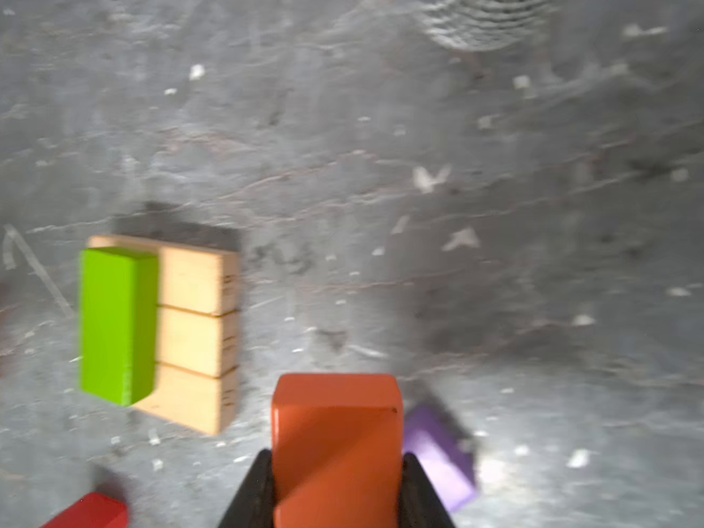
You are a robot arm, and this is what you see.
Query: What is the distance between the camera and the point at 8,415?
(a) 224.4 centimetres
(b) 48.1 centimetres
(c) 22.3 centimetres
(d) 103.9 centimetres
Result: c
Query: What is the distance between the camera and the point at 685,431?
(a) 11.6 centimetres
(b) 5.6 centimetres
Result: a
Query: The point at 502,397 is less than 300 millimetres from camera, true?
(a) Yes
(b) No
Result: a
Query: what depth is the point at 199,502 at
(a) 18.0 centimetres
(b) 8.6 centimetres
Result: a
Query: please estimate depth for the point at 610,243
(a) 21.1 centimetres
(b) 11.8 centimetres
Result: b
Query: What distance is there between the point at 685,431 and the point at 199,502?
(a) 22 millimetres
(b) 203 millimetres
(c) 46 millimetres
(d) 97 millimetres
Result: b
